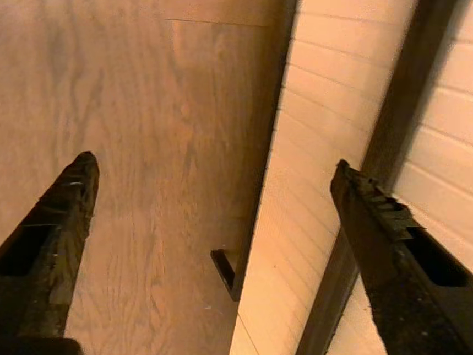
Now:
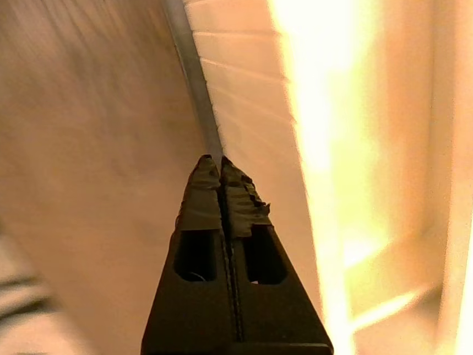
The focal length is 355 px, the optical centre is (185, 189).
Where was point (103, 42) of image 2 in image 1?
[100, 41]
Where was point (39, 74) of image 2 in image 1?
out of view
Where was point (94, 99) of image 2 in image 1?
[63, 108]
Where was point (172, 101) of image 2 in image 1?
[160, 141]
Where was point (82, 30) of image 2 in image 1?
[77, 15]
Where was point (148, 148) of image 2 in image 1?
[112, 186]
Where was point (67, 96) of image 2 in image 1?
[26, 91]
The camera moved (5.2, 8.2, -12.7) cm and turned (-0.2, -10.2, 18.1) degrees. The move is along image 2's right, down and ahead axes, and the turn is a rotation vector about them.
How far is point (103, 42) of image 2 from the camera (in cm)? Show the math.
Same point in image 1: (100, 41)
Lens distortion: small
With the camera's turn undone = (100, 41) rotated by (0.2, 10.2, -18.1) degrees = (124, 68)
Shift in y = 68 - 42 = 26 px
Pixels from centre = 68 - 189 = -121 px
Depth = (focal length × move down - pixels from centre × move ahead) / shift = (355 × 8.2 - (-121) × (-12.7)) / 26 = (2911 - 1536.7) / 26 = 1374.3 / 26 = 52.9 cm
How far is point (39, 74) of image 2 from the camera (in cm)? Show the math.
Same point in image 1: out of view, so can't triangulate
Estimated depth ≈ 51.3 cm
